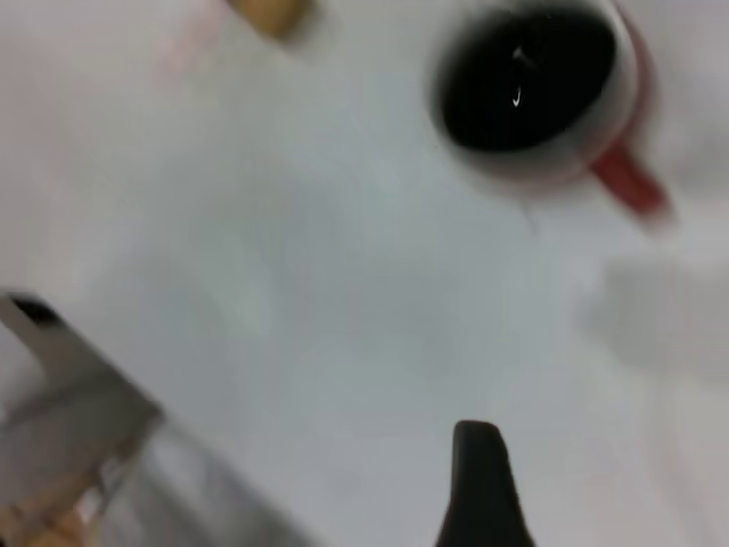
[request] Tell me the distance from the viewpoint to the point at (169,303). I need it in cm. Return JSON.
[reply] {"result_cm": 46.0}
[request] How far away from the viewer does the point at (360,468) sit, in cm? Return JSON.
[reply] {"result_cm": 41.6}
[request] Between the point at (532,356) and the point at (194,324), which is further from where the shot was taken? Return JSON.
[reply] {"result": "point at (194,324)"}
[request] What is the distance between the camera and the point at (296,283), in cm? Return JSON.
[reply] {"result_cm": 42.1}
